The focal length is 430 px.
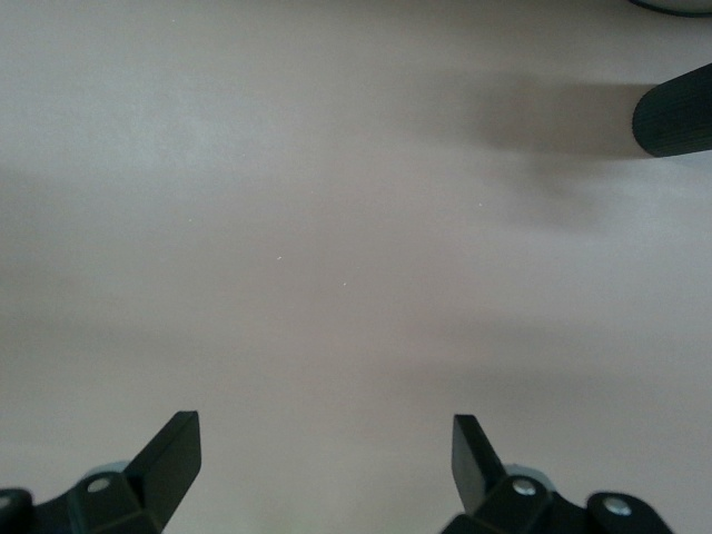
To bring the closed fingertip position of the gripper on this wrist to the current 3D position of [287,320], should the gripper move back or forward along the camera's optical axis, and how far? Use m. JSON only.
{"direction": "forward", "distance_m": 0.443}

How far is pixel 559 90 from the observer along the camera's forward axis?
1.863 ft

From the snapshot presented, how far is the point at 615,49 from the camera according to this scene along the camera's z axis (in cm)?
56.2

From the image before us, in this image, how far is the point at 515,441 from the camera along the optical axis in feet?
2.097

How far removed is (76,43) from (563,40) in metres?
0.632

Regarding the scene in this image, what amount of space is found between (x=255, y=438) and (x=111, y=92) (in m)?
0.516

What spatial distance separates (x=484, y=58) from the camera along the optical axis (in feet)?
1.839

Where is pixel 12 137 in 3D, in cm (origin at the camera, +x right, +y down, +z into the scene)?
(-45.8, -17.4, 56.4)

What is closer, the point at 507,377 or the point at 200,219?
the point at 200,219

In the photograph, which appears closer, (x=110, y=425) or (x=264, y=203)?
(x=264, y=203)

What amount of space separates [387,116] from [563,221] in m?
0.282

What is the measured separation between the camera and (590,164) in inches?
22.94

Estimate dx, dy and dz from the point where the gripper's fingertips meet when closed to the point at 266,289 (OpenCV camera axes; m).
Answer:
(-0.118, -0.030, 0.436)

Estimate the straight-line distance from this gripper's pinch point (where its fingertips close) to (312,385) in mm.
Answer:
474

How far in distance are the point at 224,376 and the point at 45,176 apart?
1.191 feet

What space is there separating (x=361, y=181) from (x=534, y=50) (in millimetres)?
284

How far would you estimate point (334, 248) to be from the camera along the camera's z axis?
0.593 m

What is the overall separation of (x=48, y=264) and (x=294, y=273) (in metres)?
0.340

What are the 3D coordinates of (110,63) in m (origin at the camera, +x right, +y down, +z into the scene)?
(-0.322, -0.266, 0.553)

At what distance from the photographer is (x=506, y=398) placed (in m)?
0.629

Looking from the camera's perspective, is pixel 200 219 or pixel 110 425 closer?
pixel 200 219

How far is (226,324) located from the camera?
0.606 metres

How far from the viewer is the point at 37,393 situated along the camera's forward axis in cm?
61.6

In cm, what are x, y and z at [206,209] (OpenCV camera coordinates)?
(-20.7, -8.0, 58.3)

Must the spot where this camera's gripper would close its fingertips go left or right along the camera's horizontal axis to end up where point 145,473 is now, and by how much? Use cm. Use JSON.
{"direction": "left", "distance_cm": 4.6}
